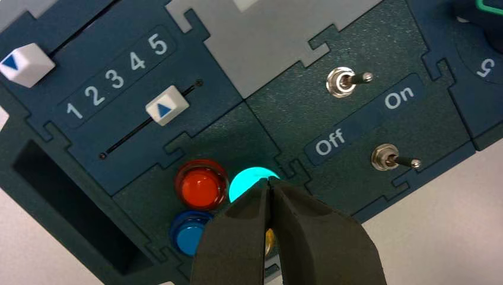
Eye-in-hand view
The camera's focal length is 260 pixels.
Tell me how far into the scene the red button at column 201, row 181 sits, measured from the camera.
Approximately 142 mm.
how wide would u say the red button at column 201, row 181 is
About 30 mm, judging by the image.
